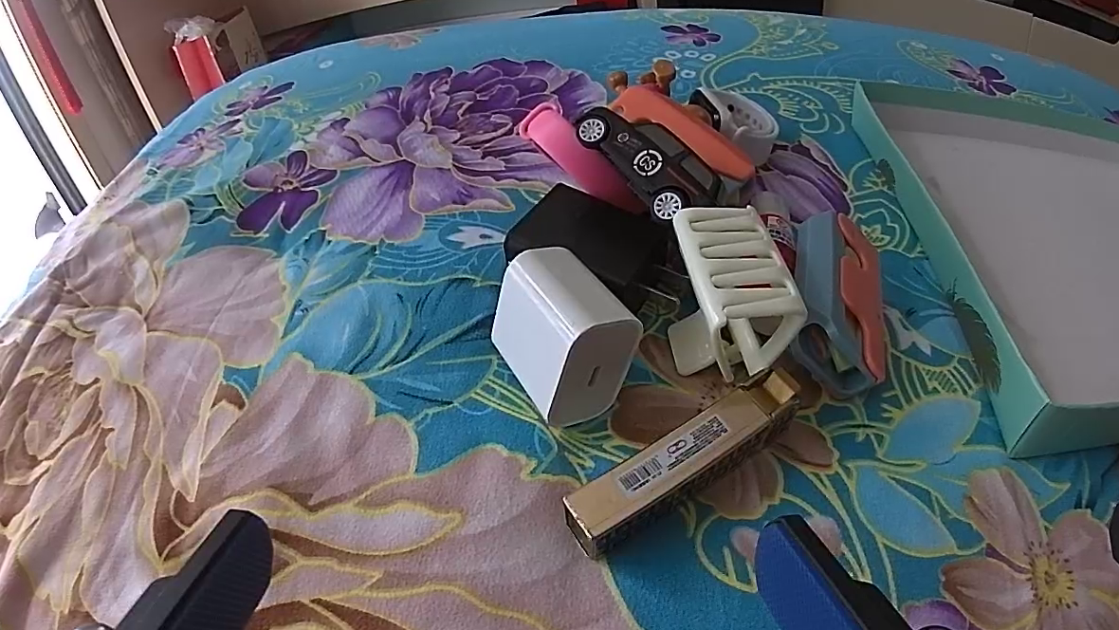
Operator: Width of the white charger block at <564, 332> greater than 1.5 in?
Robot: Yes.
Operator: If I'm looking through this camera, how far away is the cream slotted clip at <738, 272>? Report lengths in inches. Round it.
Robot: 6
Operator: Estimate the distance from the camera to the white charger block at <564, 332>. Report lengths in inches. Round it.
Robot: 6
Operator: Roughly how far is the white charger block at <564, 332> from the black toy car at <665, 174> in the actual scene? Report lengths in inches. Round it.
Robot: 3
